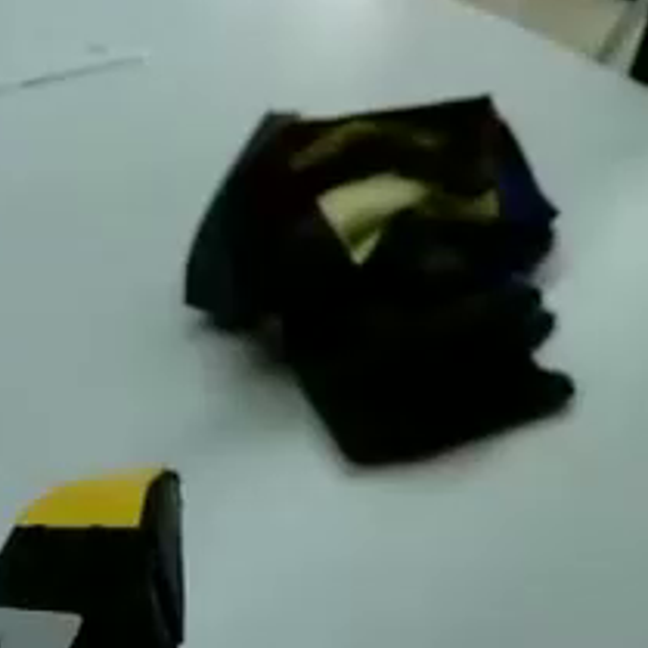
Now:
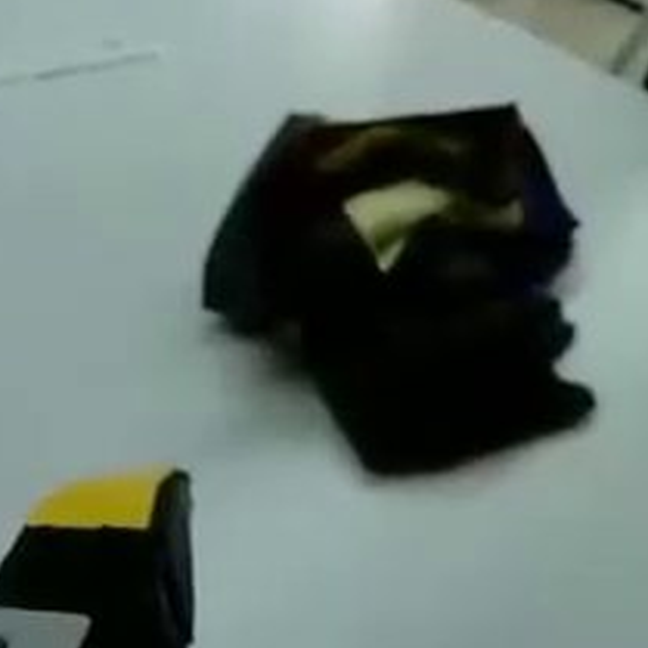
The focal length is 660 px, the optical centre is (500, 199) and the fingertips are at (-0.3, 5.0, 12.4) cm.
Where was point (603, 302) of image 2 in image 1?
[584, 290]
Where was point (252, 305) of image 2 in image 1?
[229, 300]
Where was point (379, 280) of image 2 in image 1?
[354, 273]
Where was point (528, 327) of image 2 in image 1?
[508, 316]
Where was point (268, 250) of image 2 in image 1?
[244, 246]
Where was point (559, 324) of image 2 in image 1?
[539, 312]
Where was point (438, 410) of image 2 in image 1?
[418, 401]
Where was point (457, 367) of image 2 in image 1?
[435, 357]
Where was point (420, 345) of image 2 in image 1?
[396, 337]
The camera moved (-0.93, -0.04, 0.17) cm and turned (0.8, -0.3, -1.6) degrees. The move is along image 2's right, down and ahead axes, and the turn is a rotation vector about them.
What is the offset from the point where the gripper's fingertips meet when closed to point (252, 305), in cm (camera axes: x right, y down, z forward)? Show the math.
Same point in image 1: (229, 300)
Lens distortion: too large to triangulate
Depth by eye ≈ 25.2 cm
Right of the camera ≈ -10.0 cm
Down from the camera ≈ 4.3 cm
Offset = (right, down, depth) - fingertips = (-10.0, 4.3, 25.2) - (-0.3, 5.0, 12.4) = (-9.7, -0.7, 12.8) cm
Between the fingers? no
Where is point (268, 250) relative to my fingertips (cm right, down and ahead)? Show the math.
Same point in image 1: (244, 246)
Lens distortion: too large to triangulate
Depth by eye ≈ 24.6 cm
Right of the camera ≈ -9.0 cm
Down from the camera ≈ 2.0 cm
Offset = (right, down, depth) - fingertips = (-9.0, 2.0, 24.6) - (-0.3, 5.0, 12.4) = (-8.7, -3.0, 12.2) cm
Between the fingers? no
